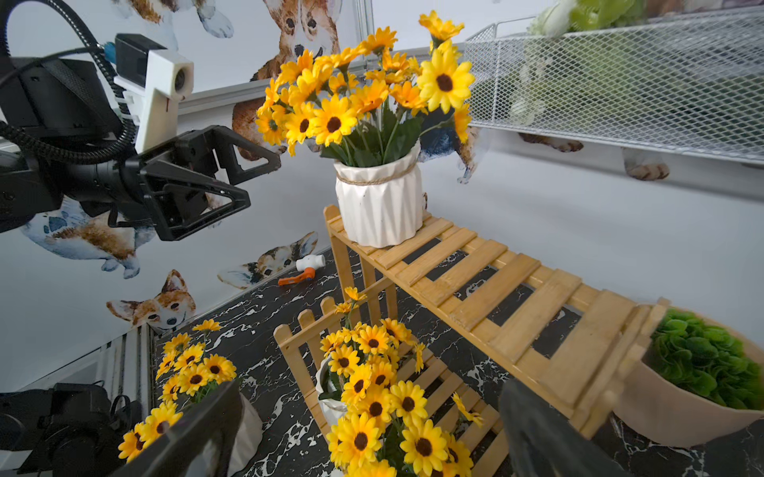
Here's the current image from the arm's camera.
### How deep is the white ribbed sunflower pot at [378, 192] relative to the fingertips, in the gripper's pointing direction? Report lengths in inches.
about 7.0in

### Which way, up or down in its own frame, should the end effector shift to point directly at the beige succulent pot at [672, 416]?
down

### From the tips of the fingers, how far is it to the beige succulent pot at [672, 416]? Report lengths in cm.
about 43.0cm

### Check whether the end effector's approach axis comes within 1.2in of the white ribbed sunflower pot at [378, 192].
yes

